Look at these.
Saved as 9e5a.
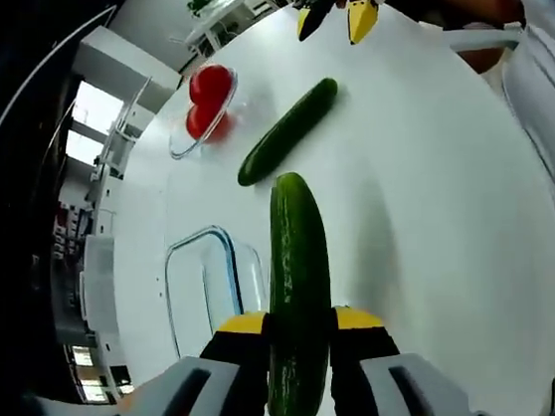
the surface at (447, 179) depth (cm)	13
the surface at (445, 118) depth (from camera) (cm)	14
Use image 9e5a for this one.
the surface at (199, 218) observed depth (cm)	32
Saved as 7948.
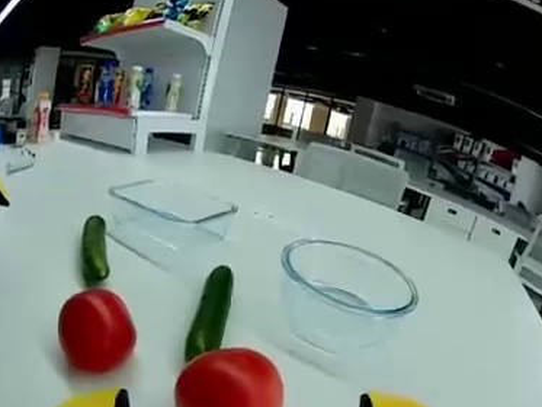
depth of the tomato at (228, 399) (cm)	15
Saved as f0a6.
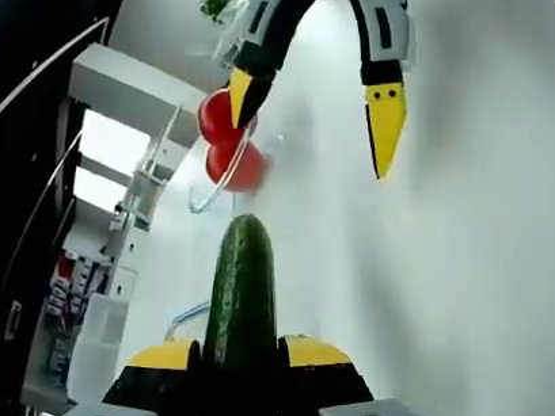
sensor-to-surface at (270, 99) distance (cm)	45
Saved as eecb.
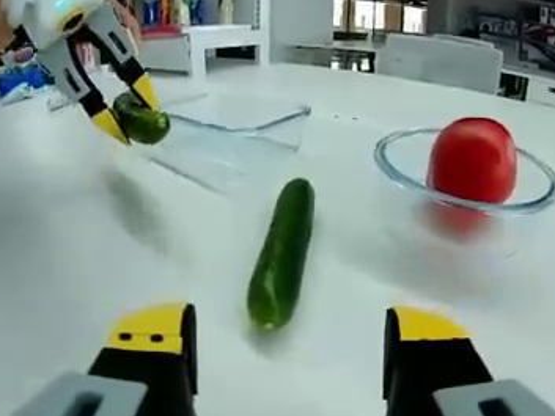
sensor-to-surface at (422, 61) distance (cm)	100
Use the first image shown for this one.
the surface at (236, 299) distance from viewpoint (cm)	16
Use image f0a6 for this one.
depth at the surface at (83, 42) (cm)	308
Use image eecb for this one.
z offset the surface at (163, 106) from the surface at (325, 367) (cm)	27
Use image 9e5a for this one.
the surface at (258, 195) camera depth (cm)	25
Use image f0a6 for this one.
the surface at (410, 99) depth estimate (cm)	19
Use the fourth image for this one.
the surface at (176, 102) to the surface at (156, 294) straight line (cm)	33
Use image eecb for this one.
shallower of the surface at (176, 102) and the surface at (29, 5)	surface at (29, 5)
